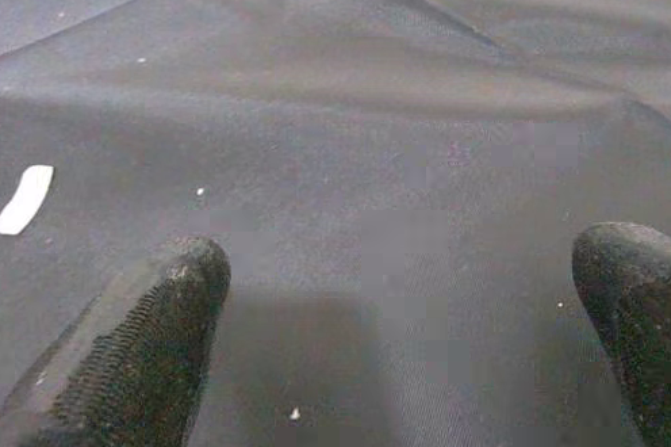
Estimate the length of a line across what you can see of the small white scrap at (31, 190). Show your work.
True size ≈ 2.1 cm
Edge pixels: (6, 234), (45, 166)
Size in the image = √((45 - 6)² + (234 - 166)²) = 78 px
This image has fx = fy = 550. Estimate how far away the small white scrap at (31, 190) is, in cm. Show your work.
Distance = focal length · true size / size in the image = 550 · 2.1 / 78 = 14.8 cm
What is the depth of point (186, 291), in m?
0.079
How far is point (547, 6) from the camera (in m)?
0.181
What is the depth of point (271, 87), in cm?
16.4
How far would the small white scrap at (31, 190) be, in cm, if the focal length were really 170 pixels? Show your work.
Distance = focal length · true size / size in the image = 170 · 2.1 / 78 = 4.6 cm
